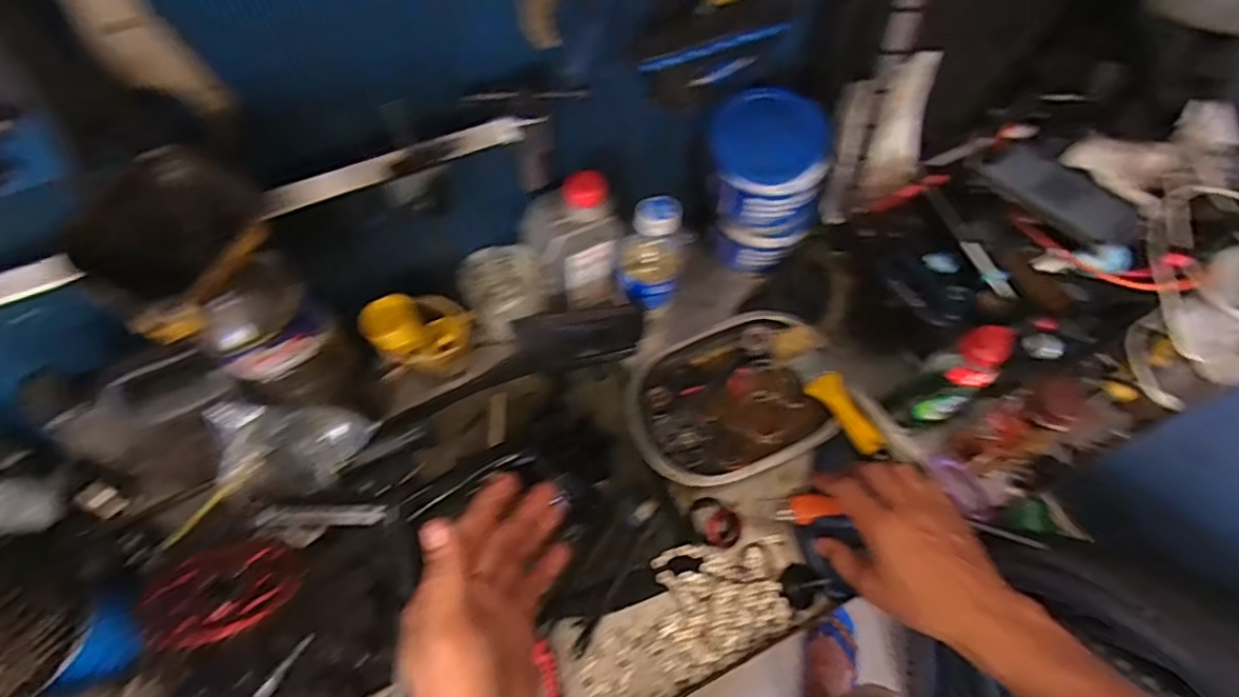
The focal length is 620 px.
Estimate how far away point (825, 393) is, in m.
0.610
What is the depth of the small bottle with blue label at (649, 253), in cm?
59.3
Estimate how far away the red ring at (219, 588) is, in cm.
51.8
